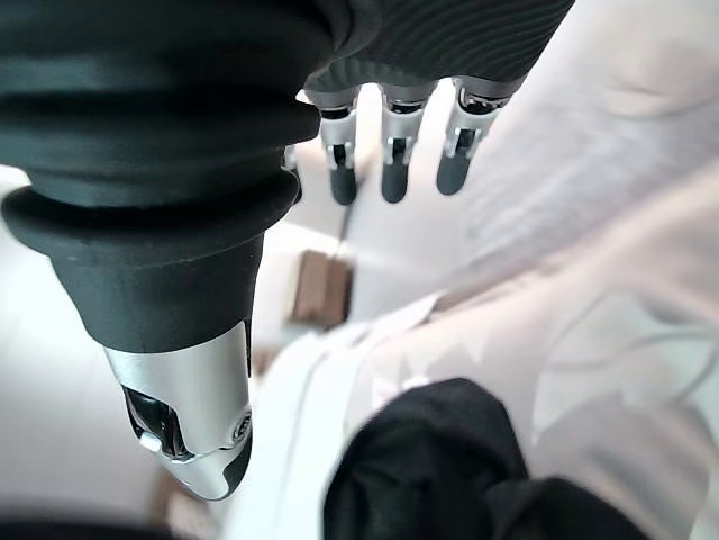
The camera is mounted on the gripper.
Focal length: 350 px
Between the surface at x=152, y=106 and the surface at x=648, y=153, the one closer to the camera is the surface at x=152, y=106.
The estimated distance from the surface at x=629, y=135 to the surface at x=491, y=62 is 95.3 cm.
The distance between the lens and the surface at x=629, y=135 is 78.4 cm.
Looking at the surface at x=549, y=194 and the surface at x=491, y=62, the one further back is the surface at x=549, y=194.
